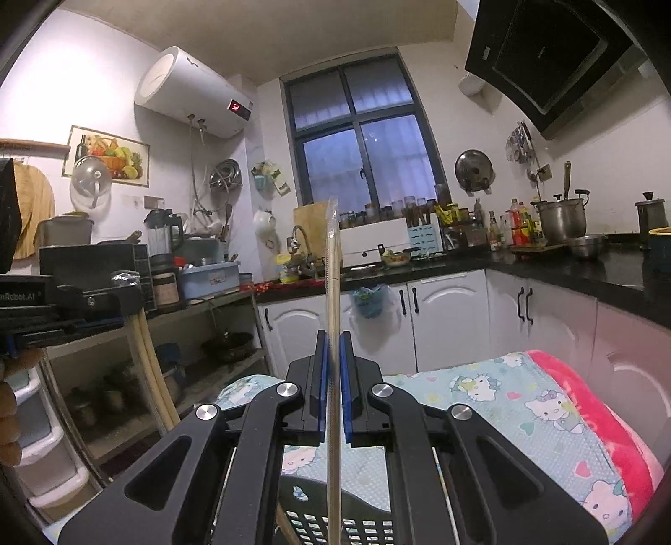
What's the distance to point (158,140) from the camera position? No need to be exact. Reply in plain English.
Point (158,140) is at a depth of 1.2 m.
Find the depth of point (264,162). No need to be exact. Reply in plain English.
Along the camera's viewing axis, point (264,162) is 1.8 m out.
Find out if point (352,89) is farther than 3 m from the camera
no
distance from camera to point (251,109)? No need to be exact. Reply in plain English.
Point (251,109) is at a depth of 1.6 m.
